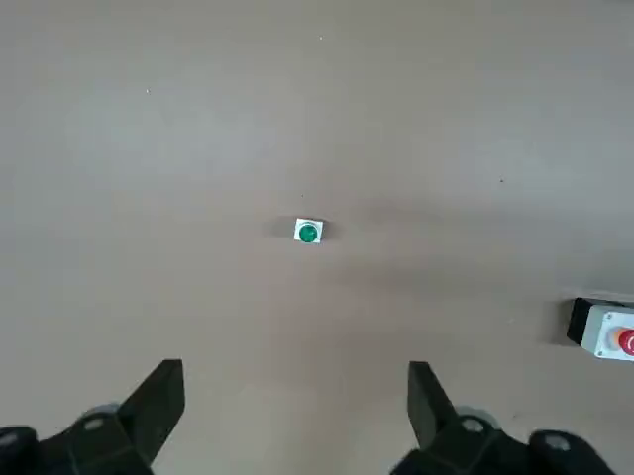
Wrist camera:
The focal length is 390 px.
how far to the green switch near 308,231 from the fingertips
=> Around 364 mm.
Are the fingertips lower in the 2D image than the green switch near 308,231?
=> Yes.
